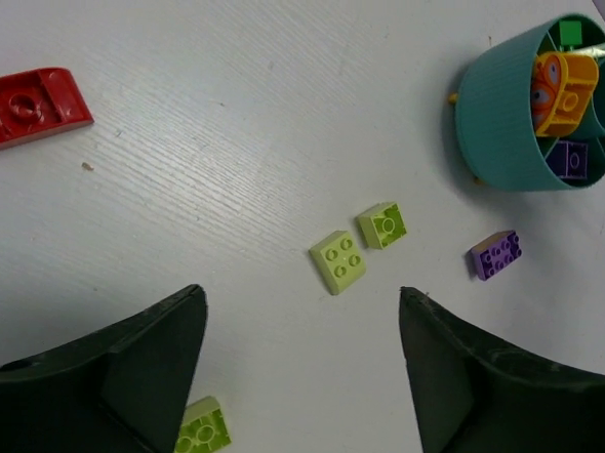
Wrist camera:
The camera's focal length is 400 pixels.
Straight-line from the fingertips, is the bowl at column 508, row 113 at most 20cm away? No
For the red brick at column 36, row 103, the stationary target, which direction must the bowl at column 508, row 113 be moved horizontally in the image? Left
Is the bowl at column 508, row 113 a place that the red brick at column 36, row 103 reaches by moving closer to the camera or farther from the camera? Farther
